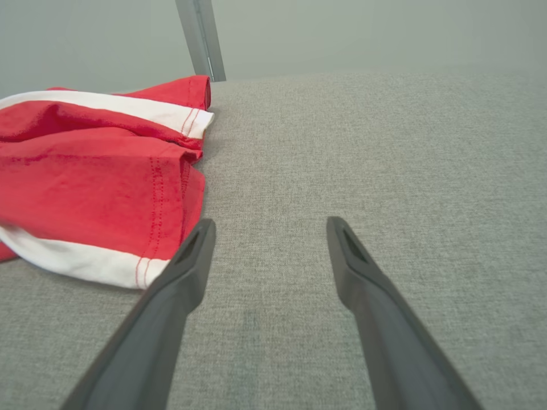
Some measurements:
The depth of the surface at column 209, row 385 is 12.1 cm.
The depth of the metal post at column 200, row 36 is 62.8 cm.
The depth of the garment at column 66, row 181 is 17.8 cm.
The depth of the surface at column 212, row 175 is 21.0 cm.
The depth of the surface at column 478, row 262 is 15.1 cm.
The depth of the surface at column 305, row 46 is 64.4 cm.
